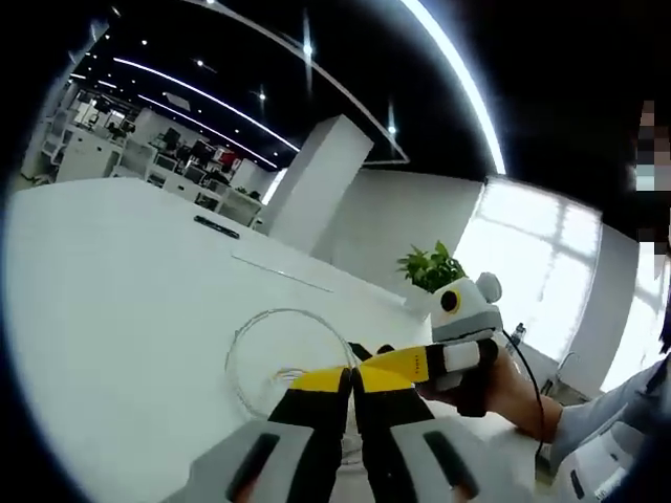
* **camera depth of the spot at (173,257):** 233 mm.
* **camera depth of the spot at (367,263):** 2897 mm.
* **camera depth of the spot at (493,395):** 162 mm.
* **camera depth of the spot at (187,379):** 95 mm.
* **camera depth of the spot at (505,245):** 1870 mm.
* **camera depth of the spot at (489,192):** 2133 mm.
